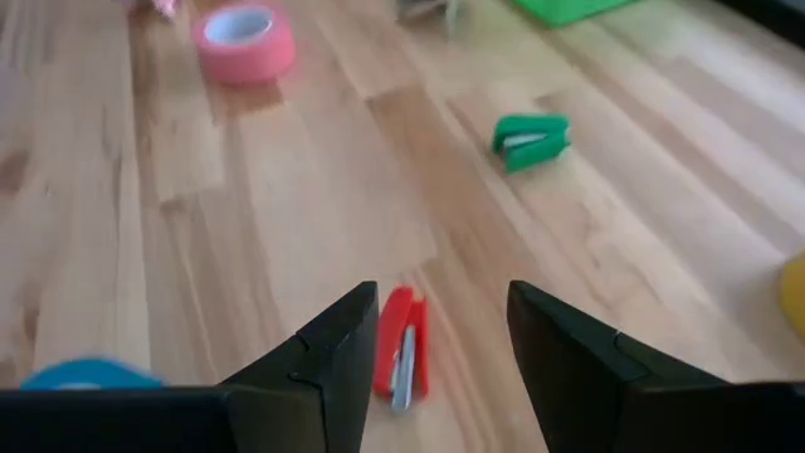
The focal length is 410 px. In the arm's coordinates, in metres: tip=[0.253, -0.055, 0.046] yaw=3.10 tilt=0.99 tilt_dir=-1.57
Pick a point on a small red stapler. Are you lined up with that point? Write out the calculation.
Small red stapler: pixel (400, 356)
Where the gripper would land if lowered straight down: (447, 368)
Error right in the picture ~ -0.018 m
Error up in the picture ~ 0.003 m
Picture right, in the arm's axes = (cos(yaw), sin(yaw)) = (cos(3.10), sin(3.10)) = (-0.999, 0.042)
Picture up, in the arm's axes = (-sin(yaw), cos(yaw)) = (-0.042, -0.999)
Move = error right * picture right + error up * picture up = -0.018 * (-0.999, 0.042) + 0.003 * (-0.042, -0.999) = (0.018, -0.004) m
Goal = tip + move = (0.253, -0.055) + (0.018, -0.004) = (0.271, -0.059) m
Distance to move = sqrt(0.018**2 + (-0.004)**2) = 0.018 m
Lined up (within 0.02 m)? 0.018 < 0.02, so yes
